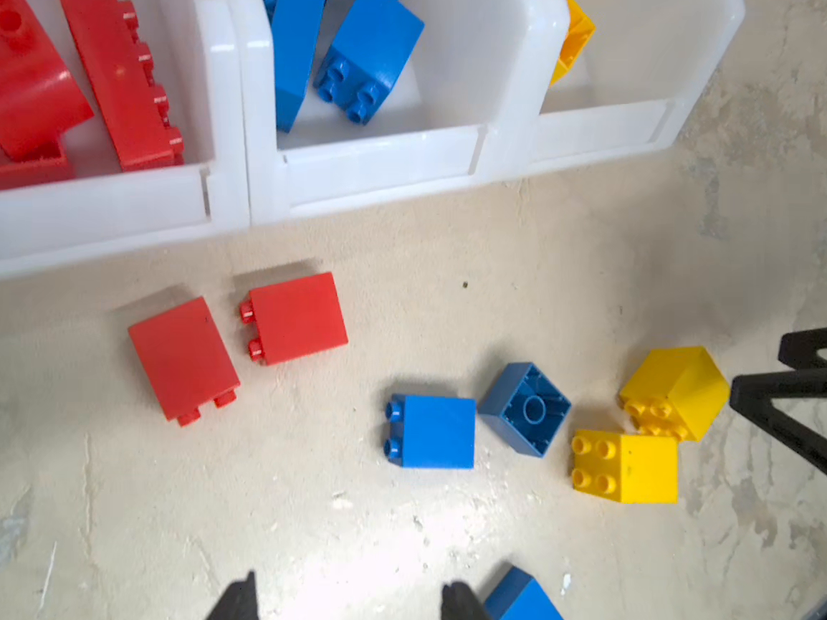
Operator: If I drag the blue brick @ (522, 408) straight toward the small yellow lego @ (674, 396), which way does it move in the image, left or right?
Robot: right
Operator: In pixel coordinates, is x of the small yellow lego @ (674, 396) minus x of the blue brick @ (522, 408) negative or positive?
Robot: positive
